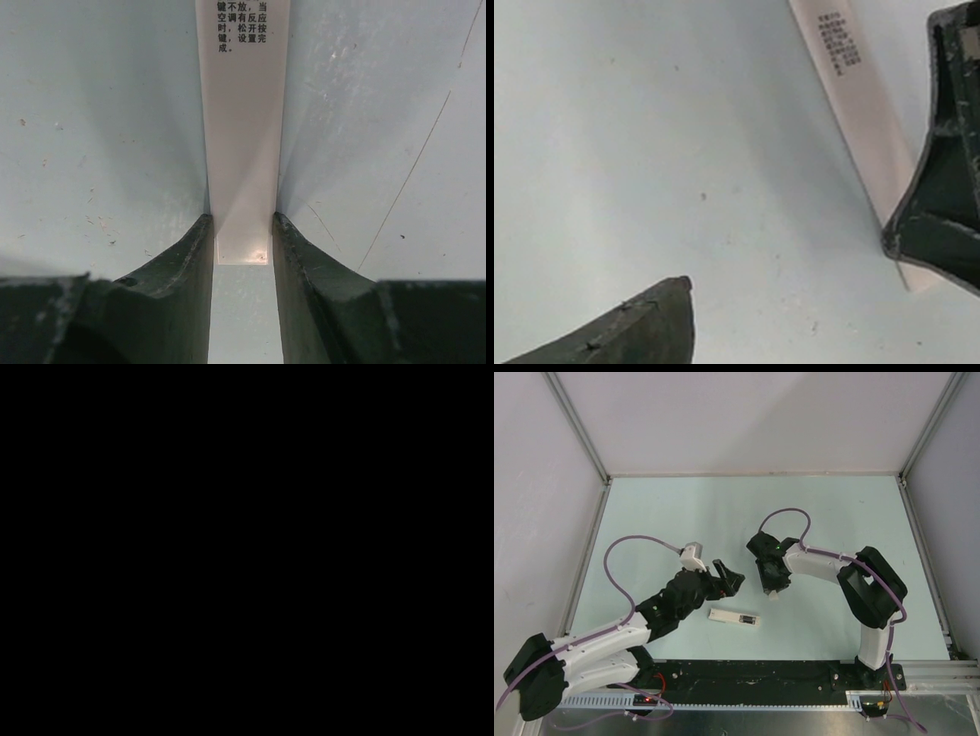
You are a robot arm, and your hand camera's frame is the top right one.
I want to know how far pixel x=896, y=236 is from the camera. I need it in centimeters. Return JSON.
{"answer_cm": 29.5}

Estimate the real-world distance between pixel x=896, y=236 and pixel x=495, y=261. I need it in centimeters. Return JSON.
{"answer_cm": 14.6}

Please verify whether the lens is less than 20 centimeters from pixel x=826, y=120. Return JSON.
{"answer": false}

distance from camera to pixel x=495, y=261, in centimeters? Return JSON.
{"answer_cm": 24.6}

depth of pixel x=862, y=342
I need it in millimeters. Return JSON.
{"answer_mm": 294}

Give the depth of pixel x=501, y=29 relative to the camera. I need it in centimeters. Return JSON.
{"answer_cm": 26.3}

